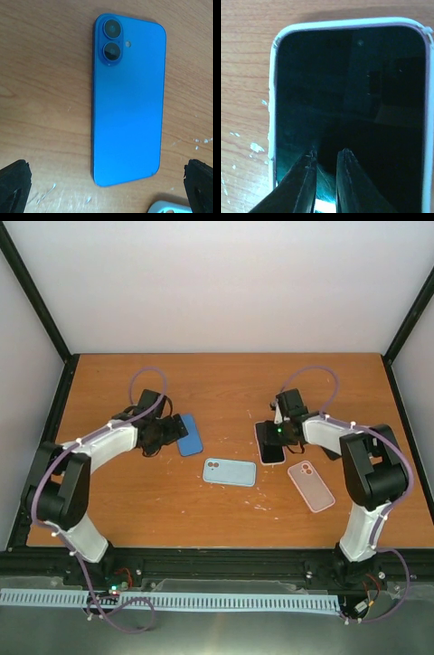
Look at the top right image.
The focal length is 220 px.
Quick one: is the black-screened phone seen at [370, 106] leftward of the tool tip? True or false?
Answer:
false
